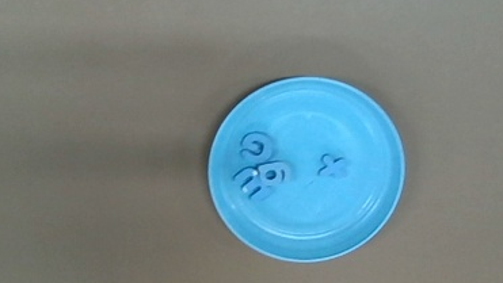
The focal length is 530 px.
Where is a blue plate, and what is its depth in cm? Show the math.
Position in the image: (305, 163)
Endpoints: (209, 169), (404, 169)
Size in the image = 404 - 209 = 195 px
True size ≈ 19.7 cm
Depth = focal length × true size / size in the image = 530 × 19.7 / 195 = 53.5 cm
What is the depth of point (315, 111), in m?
0.534
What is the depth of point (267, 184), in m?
0.546
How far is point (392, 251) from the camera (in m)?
0.579
